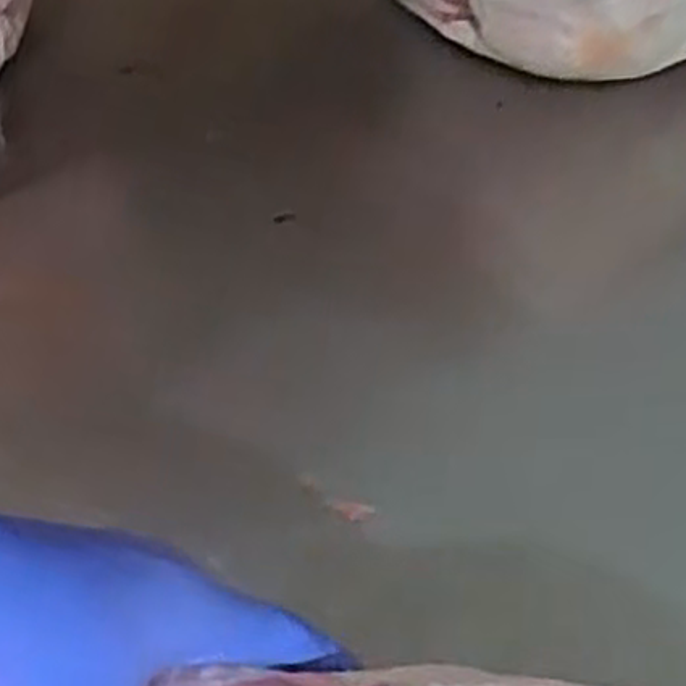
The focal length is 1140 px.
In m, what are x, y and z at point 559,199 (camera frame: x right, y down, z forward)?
(0.163, -0.109, 0.872)

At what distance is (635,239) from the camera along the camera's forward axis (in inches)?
35.84

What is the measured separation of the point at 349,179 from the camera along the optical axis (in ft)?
2.97

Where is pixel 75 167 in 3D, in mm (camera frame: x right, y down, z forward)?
(-191, -126, 805)

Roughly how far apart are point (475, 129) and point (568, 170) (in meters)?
0.08

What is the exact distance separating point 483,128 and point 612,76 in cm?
10.0

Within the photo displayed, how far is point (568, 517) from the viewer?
104.7 centimetres

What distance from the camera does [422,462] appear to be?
1010mm

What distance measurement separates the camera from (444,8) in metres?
0.78

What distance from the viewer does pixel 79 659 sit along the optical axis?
13.32 inches

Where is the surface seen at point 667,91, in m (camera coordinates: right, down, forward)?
(0.235, -0.183, 0.840)

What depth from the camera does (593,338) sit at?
0.96 m

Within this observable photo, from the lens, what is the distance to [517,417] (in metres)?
1.01

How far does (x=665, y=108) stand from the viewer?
84.6 centimetres

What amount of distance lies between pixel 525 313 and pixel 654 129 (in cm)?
18.1

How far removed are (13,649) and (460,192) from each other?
23.61 inches
